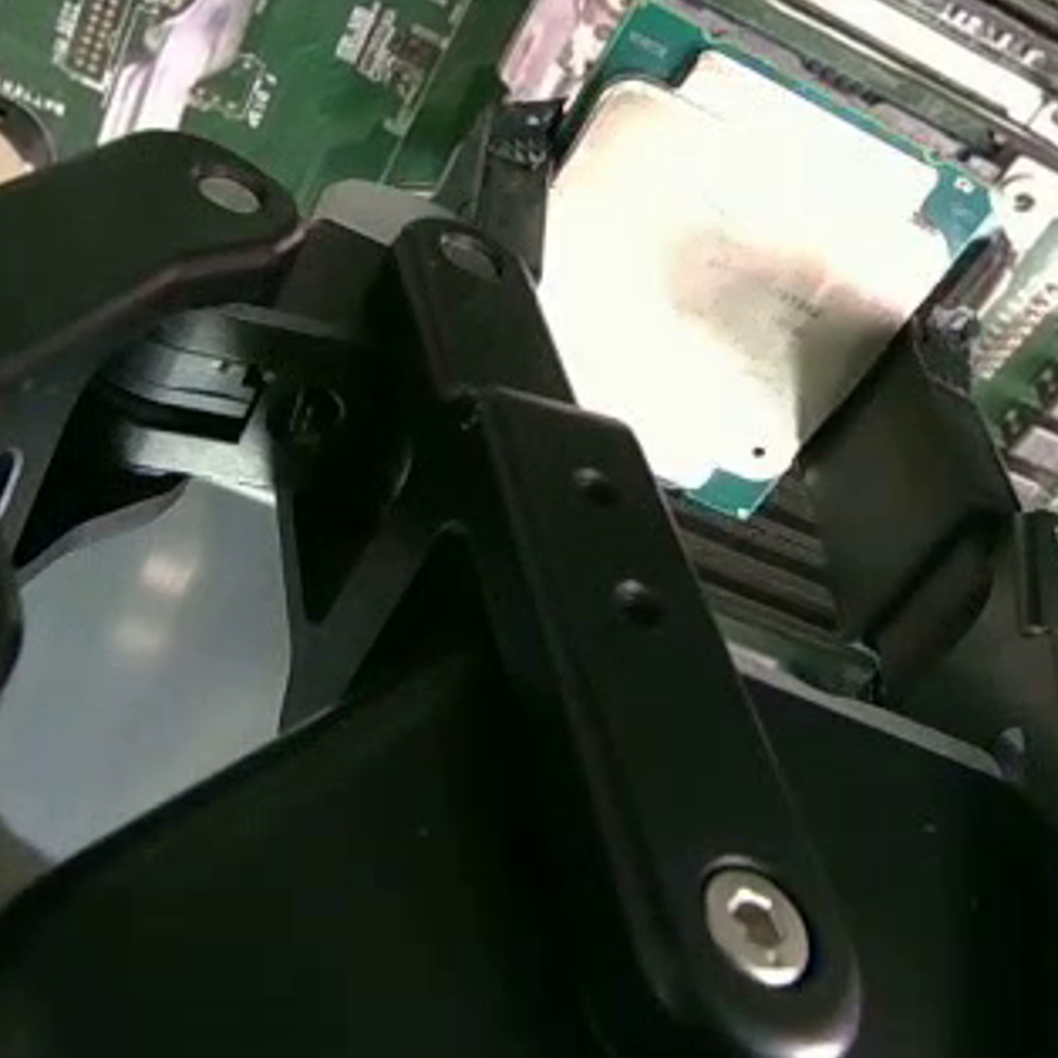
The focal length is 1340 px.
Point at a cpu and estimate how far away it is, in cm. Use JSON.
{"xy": [756, 284], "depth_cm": 15.3}
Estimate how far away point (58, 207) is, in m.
0.099
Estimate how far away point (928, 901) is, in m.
0.081
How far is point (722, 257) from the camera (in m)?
0.152
